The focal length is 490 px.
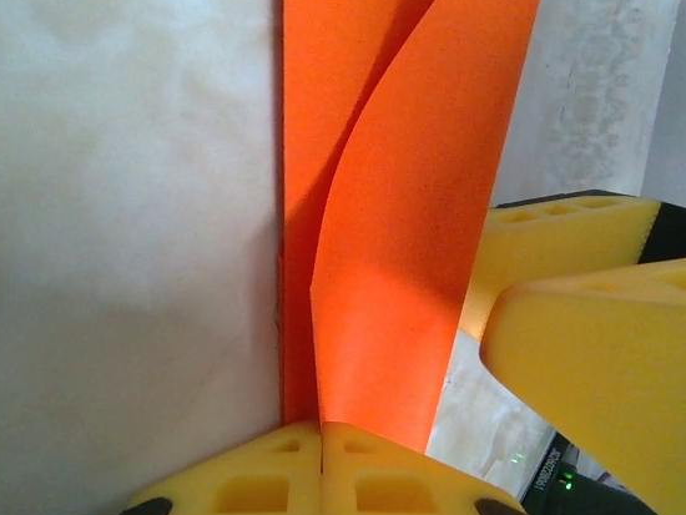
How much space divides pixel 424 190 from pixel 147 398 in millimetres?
62

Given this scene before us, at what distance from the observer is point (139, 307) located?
0.060m

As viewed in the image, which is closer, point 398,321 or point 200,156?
point 200,156

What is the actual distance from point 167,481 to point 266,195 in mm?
44

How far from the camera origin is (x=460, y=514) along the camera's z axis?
0.200 feet

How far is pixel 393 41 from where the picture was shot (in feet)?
0.277

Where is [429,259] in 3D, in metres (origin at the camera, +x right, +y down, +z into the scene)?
(0.018, 0.001, 0.103)

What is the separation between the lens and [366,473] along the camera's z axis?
0.234 ft

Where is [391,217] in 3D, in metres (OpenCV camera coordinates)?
(0.009, -0.007, 0.093)

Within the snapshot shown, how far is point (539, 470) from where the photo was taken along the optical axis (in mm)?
326

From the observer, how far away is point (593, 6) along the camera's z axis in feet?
0.677

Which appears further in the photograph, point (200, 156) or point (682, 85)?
point (682, 85)

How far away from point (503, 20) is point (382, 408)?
0.083 metres

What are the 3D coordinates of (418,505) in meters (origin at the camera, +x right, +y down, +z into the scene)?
(0.011, 0.036, 0.071)

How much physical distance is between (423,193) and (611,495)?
322 millimetres

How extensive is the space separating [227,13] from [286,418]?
0.065 metres

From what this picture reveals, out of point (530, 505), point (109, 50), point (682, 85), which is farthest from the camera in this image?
point (682, 85)

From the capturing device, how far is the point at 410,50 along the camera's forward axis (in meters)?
0.087

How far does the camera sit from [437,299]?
108 millimetres

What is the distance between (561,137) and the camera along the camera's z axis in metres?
0.206

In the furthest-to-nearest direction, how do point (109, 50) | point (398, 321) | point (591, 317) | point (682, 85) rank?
point (682, 85)
point (398, 321)
point (591, 317)
point (109, 50)
